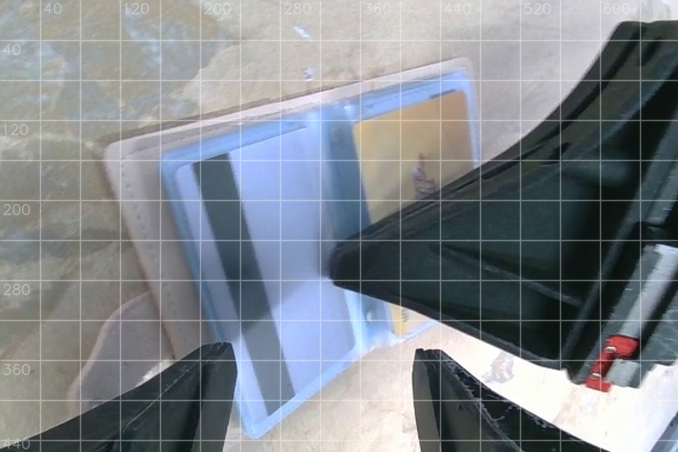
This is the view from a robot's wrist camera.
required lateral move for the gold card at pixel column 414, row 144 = right
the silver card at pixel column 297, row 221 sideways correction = 0.4 inches to the left
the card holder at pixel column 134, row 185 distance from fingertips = 2.8 inches
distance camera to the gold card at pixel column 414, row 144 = 7.5 inches
